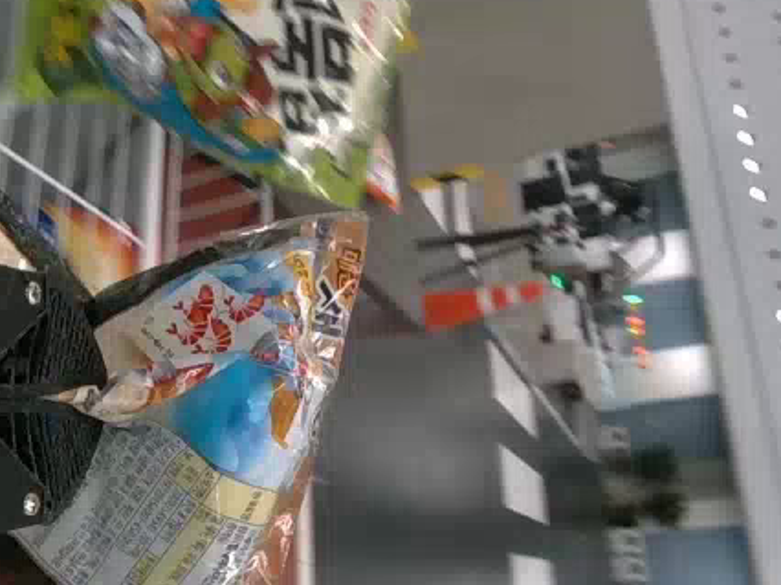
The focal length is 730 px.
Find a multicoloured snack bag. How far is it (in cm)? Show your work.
Location: (261, 57)
Edge pixels: (29, 2), (383, 99)
Span in pixels = √((383 - 29)² + (99 - 2)²) = 367 px
Physical span ≈ 22.1 cm
Depth = focal length × physical span / span in pixels = 730 × 22.1 / 367 = 44.0 cm
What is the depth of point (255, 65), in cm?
43.6
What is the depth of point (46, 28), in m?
0.407
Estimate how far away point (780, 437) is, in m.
0.319
